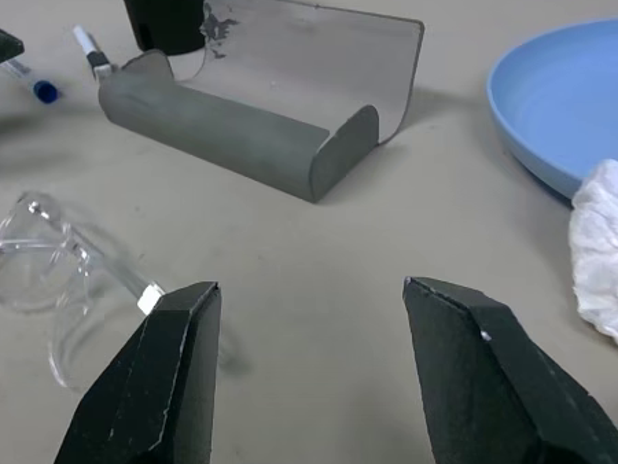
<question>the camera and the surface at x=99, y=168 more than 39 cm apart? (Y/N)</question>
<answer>N</answer>
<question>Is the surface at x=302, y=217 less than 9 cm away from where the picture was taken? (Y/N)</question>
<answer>N</answer>
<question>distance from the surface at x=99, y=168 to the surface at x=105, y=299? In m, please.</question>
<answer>0.10</answer>
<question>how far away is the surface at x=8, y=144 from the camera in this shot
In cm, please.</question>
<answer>30</answer>
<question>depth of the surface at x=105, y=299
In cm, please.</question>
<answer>21</answer>
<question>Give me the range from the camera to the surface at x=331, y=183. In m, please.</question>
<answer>0.25</answer>
